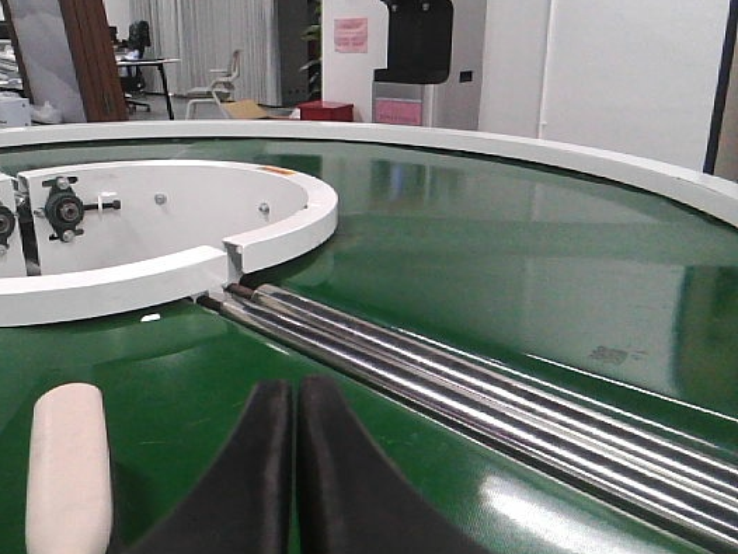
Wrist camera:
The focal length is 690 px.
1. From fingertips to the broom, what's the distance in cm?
24.0cm.
